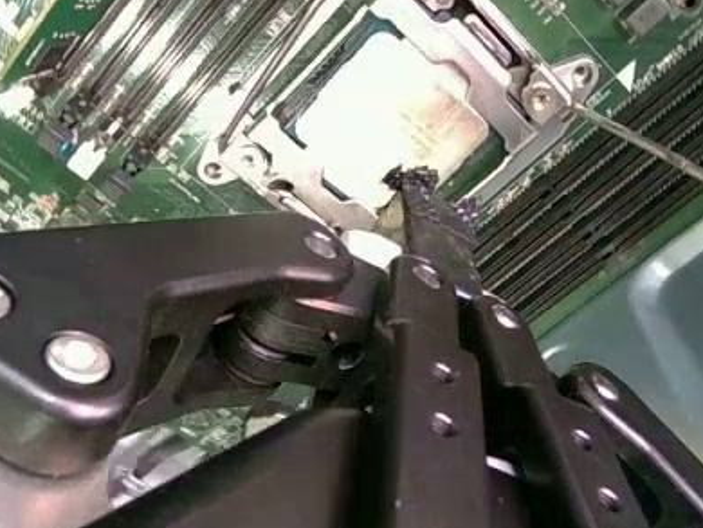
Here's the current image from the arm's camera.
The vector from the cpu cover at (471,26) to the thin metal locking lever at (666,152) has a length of 0.070 m.
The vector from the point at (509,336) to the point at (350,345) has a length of 0.027 m.
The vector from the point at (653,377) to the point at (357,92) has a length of 0.114 m.
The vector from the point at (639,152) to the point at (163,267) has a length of 0.163 m.
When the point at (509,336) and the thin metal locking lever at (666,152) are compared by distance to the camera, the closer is the point at (509,336).
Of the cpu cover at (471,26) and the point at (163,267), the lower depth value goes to the point at (163,267).
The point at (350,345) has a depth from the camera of 0.114 m.
